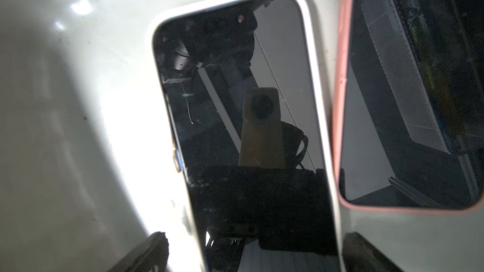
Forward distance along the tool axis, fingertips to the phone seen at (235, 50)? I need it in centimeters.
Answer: Roughly 3.7 centimeters.
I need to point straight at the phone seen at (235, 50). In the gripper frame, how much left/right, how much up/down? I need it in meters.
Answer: Move 0.012 meters left and 0.082 meters up.
